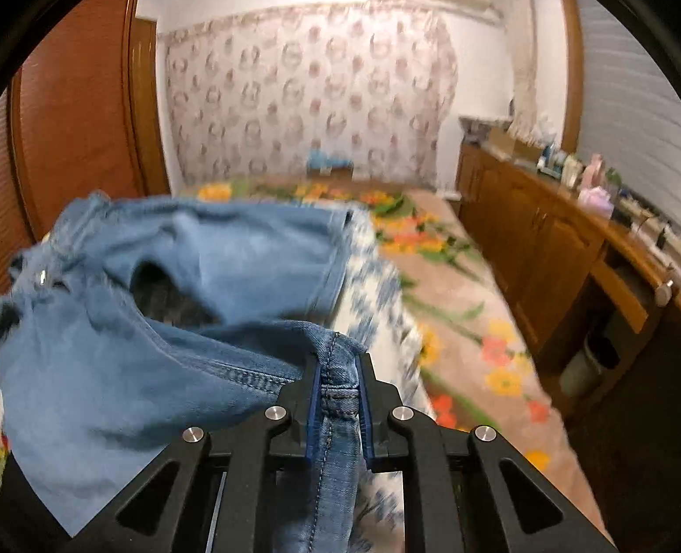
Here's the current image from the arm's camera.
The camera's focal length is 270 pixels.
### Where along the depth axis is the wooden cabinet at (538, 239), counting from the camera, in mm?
985

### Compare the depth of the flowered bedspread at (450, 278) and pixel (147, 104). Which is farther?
pixel (147, 104)

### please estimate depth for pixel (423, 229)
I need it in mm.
979

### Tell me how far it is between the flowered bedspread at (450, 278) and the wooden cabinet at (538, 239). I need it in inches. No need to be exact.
26

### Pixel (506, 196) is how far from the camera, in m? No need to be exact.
1.25

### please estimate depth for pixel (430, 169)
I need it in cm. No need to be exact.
190

